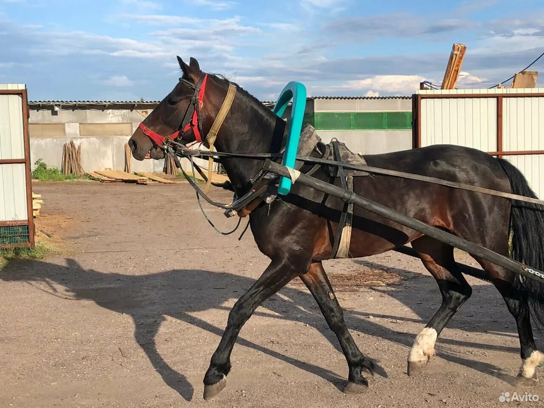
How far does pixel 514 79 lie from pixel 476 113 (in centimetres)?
197

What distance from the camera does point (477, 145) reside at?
31.9 feet

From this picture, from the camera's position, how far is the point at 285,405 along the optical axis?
3955 mm

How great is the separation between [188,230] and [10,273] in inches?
187

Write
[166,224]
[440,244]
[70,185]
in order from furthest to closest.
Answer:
[70,185] > [166,224] > [440,244]

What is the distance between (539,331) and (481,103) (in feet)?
18.7

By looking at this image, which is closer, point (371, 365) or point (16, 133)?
point (371, 365)

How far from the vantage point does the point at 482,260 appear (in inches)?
177

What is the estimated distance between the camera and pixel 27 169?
31.4ft

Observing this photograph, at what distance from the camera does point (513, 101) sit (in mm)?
9758

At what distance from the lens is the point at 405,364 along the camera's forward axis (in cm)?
480

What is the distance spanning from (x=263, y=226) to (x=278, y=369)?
1.30 m

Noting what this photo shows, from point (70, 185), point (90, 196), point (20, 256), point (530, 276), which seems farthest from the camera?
point (70, 185)

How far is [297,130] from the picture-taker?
3.89 m

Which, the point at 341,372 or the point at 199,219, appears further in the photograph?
the point at 199,219

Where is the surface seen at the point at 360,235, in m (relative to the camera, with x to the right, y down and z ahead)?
(0.70, 0.25, 4.42)

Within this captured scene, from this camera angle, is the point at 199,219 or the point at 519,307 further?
the point at 199,219

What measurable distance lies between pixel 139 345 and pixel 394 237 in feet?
8.49

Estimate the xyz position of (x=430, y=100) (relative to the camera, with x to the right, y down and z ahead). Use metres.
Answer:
(2.68, -1.74, 9.43)

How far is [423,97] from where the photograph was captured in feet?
30.6

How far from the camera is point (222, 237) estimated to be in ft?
38.6

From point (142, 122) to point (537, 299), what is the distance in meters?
3.43

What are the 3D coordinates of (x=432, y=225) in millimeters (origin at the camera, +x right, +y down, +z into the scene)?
(1331, 181, 4613)
